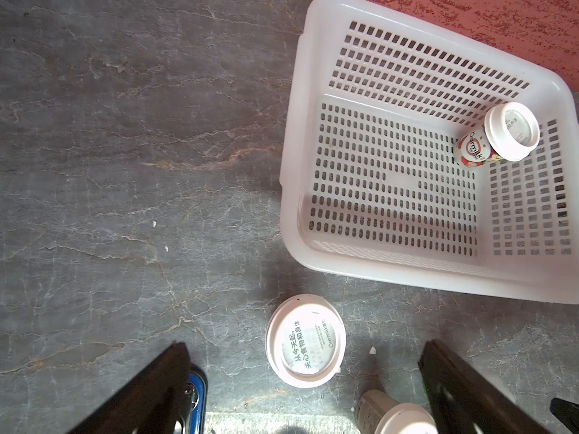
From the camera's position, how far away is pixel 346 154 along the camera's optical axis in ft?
1.081

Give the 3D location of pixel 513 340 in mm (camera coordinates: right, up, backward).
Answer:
(321, -165, -327)

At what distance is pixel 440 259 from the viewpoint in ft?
1.057

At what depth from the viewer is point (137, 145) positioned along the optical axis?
0.958 feet

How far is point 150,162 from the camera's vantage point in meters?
0.291

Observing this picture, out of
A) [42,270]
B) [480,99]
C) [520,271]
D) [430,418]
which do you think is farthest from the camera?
[480,99]

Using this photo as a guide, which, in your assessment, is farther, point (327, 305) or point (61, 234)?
point (61, 234)

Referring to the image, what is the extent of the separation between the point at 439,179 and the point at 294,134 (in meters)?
0.256

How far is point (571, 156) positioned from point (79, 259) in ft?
1.842

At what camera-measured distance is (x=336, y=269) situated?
0.195 m

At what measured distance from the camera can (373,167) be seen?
1.081 ft

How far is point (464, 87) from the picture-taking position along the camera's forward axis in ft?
1.005

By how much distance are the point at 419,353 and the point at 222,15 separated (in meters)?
0.498

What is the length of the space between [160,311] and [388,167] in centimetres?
32.2

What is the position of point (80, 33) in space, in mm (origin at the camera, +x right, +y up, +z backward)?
(-245, 203, -304)

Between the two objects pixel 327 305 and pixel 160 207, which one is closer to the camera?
pixel 327 305

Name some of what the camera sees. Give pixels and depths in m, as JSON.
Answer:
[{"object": "lone cup", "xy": [304, 340], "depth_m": 0.220}]

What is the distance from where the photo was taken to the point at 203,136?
30.6 centimetres
